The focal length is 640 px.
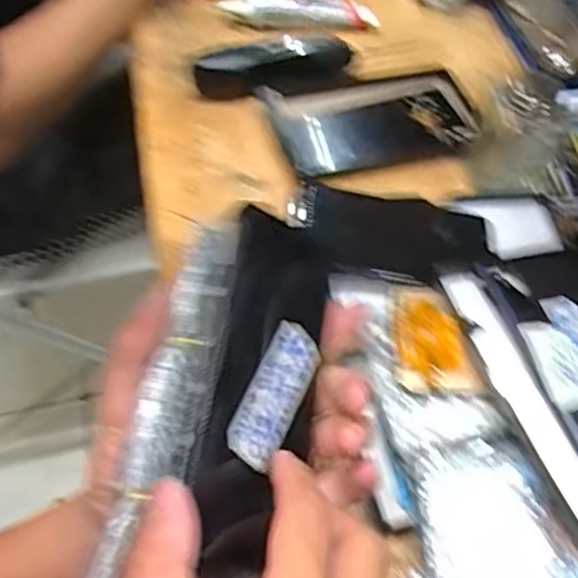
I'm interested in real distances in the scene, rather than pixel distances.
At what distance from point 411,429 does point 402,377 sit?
29mm

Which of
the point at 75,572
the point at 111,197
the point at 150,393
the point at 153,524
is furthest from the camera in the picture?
the point at 111,197

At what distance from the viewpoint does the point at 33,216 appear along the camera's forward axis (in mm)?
662

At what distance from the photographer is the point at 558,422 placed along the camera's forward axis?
34.4cm

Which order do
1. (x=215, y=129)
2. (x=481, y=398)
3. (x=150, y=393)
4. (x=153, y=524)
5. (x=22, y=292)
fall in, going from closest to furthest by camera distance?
(x=153, y=524)
(x=150, y=393)
(x=481, y=398)
(x=215, y=129)
(x=22, y=292)

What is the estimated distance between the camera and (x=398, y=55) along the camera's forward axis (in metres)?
0.549

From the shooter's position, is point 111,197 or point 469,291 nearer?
point 469,291

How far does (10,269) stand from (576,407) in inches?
25.07

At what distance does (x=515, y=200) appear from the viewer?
47.3cm

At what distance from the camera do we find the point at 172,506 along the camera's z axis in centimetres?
25.4

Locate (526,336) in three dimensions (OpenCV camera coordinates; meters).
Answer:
(0.142, 0.028, 0.377)

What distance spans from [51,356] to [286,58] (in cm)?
76.1

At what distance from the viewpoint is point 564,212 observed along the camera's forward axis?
46.7 centimetres

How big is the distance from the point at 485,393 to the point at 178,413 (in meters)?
0.183

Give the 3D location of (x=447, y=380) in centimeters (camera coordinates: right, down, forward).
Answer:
(9.3, 5.3, 37.6)

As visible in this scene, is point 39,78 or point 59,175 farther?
point 59,175

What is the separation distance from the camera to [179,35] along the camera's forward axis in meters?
0.562

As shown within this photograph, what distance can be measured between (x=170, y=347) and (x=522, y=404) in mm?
195

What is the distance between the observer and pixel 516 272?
1.359ft

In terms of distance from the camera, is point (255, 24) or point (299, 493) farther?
point (255, 24)

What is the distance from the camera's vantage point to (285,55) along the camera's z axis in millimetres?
512

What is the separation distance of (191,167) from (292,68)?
12.5 centimetres

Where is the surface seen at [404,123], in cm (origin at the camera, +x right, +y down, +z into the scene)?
(9.6, -13.7, 51.4)
